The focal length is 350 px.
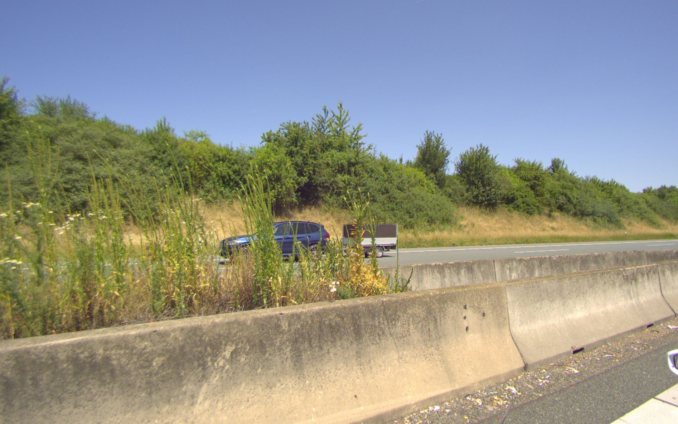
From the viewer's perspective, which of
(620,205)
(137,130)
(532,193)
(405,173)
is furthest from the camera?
(620,205)

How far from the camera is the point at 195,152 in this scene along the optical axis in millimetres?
25816

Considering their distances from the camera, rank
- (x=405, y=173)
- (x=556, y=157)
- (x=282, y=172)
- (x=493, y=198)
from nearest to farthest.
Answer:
(x=282, y=172) → (x=405, y=173) → (x=493, y=198) → (x=556, y=157)

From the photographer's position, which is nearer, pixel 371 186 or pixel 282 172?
pixel 282 172

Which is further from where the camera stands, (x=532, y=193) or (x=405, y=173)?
(x=532, y=193)

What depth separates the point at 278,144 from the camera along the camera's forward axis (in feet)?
95.2

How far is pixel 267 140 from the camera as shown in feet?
96.4

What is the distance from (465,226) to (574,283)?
31.6m

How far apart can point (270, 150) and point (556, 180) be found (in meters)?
44.7

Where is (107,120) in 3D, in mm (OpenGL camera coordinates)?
(-17766, 6728, -27300)

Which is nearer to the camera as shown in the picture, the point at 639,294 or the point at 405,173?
the point at 639,294

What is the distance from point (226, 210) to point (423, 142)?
23255mm

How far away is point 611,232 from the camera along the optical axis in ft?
139

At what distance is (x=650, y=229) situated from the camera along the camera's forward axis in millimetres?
49449

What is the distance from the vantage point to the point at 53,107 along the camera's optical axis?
23.9m

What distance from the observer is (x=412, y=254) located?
55.9 ft

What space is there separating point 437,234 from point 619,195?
2086 inches

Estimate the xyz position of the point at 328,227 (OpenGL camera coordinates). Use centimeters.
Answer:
(-11, -15, -353)

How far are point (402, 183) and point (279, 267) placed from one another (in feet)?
79.0

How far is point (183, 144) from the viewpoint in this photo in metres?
26.3

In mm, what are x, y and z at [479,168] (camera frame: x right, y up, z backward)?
(16502, 4898, -41354)

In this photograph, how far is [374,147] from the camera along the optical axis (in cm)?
3988

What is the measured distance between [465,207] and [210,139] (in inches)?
1098
